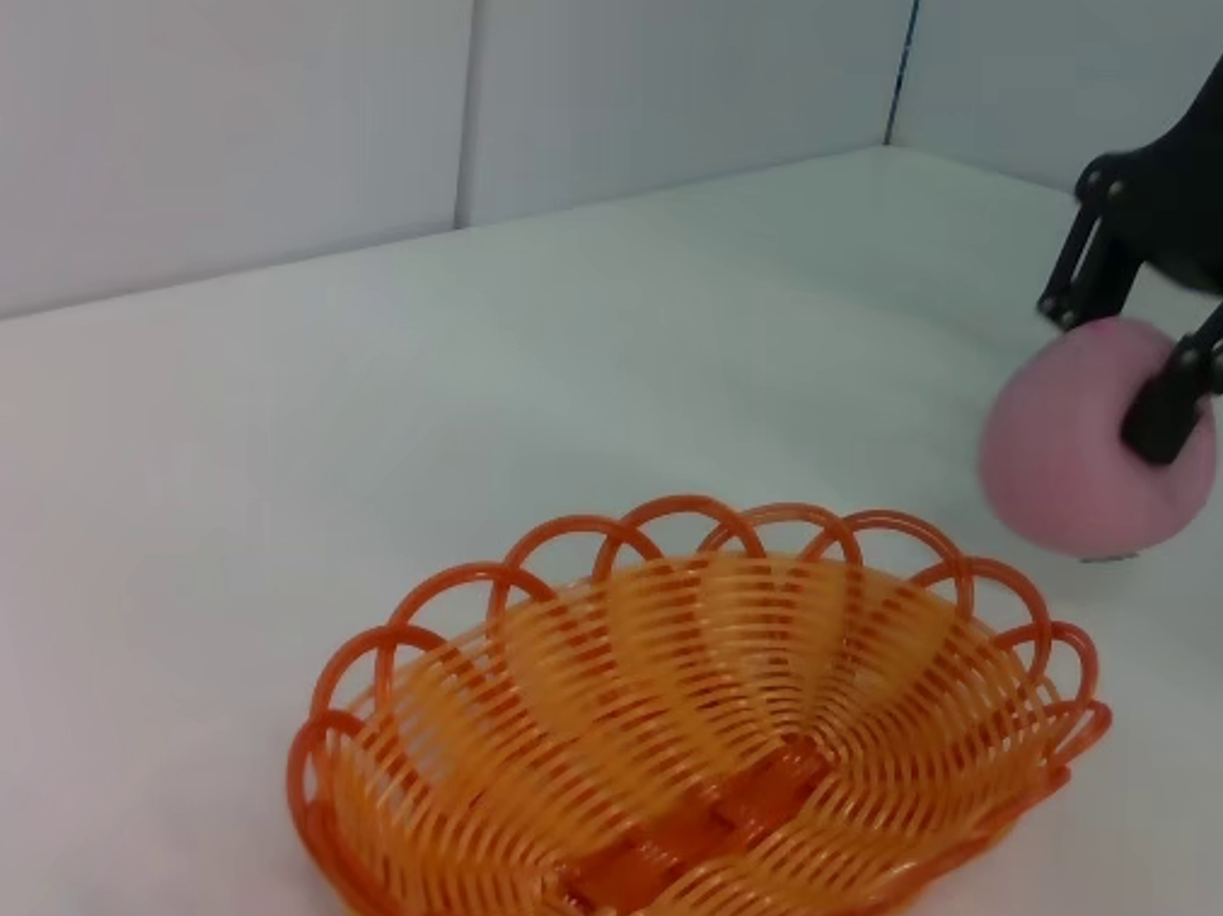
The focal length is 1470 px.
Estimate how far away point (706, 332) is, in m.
0.564
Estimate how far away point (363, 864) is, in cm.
23.9
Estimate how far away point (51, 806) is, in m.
0.279
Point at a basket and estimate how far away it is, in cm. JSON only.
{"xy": [699, 764], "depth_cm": 31.1}
